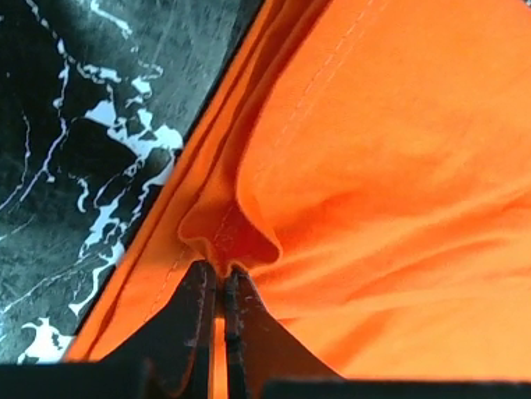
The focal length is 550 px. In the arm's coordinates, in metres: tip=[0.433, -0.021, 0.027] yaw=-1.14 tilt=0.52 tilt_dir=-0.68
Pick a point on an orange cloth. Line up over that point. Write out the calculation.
Orange cloth: pixel (439, 193)
Where the gripper would land: (203, 249)
Error right in the image ≈ 0.079 m
Error up in the image ≈ 0.003 m
Image right, in the arm's axes = (cos(yaw), sin(yaw)) = (cos(-1.14), sin(-1.14)) = (0.418, -0.909)
Image up, in the arm's axes = (-sin(yaw), cos(yaw)) = (0.909, 0.418)
Move = error right × image right + error up × image up = 0.079 × (0.418, -0.909) + 0.003 × (0.909, 0.418) = (0.036, -0.071) m
New position = tip + move = (0.433, -0.021) + (0.036, -0.071) = (0.469, -0.092) m
Distance to move = √(0.036² + (-0.071)²) = 0.080 m
Lined up before the move (within 0.02 m)? 0.080 ≥ 0.02, so no
